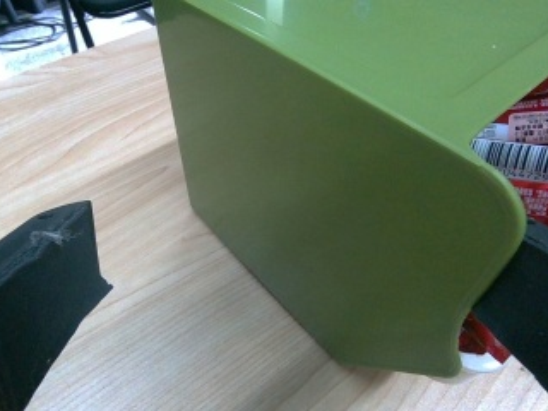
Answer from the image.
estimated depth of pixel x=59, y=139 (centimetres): 25.4
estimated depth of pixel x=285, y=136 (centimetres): 11.0
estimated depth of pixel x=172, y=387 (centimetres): 15.9
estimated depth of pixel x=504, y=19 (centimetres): 11.6
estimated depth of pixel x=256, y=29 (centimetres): 10.2
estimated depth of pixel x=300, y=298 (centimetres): 16.3
